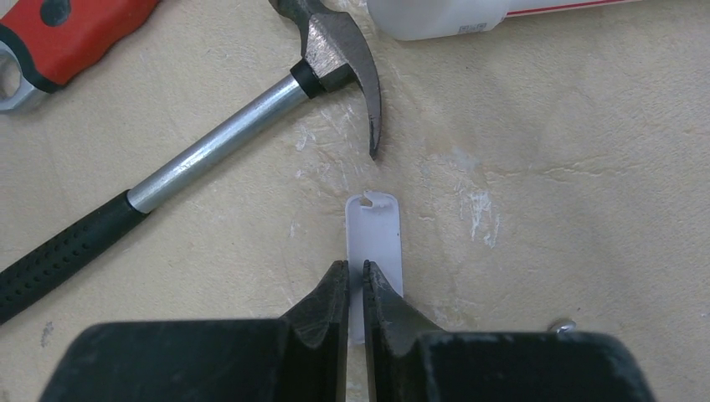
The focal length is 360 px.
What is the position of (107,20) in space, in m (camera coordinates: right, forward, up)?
(-0.105, 0.149, 0.077)

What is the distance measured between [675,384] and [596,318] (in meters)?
0.044

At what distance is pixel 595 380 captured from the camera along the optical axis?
3.0cm

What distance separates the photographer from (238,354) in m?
0.032

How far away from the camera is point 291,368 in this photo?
33 mm

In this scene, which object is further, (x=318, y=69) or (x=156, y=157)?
(x=156, y=157)

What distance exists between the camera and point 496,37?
0.152 metres

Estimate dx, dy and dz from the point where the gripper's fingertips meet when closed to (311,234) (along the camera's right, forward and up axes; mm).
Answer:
(-20, 13, 14)

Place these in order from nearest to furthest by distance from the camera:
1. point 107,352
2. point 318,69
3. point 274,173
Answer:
point 107,352 < point 318,69 < point 274,173

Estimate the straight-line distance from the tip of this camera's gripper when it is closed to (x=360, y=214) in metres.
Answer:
0.025

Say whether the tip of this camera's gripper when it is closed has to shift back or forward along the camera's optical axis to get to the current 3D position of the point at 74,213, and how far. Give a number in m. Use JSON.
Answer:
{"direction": "forward", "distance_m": 0.019}

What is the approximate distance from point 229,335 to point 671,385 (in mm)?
200

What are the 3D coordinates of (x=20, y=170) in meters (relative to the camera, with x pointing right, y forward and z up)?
(-0.160, 0.168, 0.017)

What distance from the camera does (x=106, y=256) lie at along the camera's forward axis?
0.550ft

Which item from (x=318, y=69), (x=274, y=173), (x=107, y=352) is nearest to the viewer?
(x=107, y=352)

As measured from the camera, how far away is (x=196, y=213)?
0.164m

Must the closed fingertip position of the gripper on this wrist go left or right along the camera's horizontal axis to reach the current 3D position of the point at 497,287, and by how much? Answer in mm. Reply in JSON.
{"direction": "right", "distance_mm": 61}

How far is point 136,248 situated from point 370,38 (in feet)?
0.464

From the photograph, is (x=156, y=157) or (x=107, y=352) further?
(x=156, y=157)

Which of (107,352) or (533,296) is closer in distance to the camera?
(107,352)

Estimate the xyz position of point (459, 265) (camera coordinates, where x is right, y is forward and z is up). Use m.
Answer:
(0.042, 0.158, -0.026)

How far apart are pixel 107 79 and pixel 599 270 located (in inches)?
9.18

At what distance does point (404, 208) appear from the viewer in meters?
0.158

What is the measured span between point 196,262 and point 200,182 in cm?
3.6

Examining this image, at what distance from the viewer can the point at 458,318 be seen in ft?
0.521

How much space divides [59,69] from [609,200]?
0.239 m

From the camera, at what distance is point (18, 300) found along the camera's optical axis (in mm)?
156
